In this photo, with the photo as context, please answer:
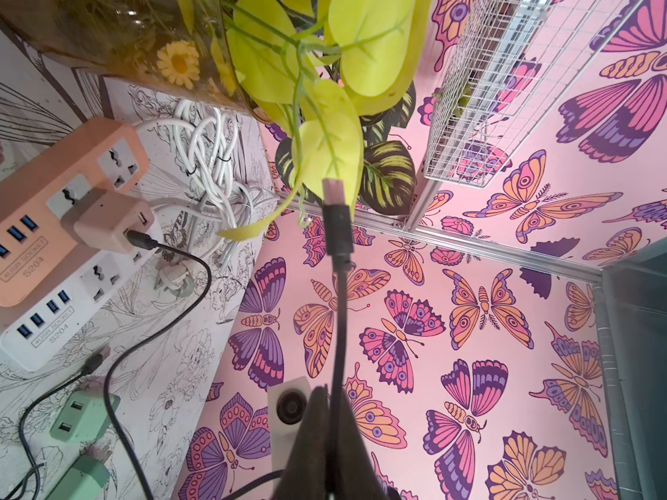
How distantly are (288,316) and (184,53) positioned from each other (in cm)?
64.5

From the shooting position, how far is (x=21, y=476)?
0.840 ft

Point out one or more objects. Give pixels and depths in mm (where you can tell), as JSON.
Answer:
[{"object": "black cable", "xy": [339, 324]}, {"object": "USB-A plug", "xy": [335, 195], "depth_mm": 81}, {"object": "white power strip", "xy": [73, 312], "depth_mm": 237}]

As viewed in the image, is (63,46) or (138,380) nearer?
(63,46)

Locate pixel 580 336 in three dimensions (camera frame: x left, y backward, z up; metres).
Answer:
(-0.650, -0.747, -0.212)

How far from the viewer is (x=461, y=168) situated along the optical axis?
2.001ft

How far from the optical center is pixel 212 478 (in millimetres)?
611

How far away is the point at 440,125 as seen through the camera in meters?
0.50

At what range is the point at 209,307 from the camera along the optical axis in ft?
1.81

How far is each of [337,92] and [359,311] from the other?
0.67 meters

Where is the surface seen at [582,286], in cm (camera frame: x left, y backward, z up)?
(-70.4, -80.0, -9.5)

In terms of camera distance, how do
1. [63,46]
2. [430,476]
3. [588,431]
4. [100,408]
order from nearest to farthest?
[63,46] < [100,408] < [430,476] < [588,431]

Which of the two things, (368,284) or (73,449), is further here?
(368,284)

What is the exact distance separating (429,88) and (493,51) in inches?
4.85

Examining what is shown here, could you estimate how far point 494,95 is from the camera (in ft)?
1.38

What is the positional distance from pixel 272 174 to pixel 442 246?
0.53 m

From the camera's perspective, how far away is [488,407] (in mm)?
677

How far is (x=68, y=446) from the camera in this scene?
30.0cm
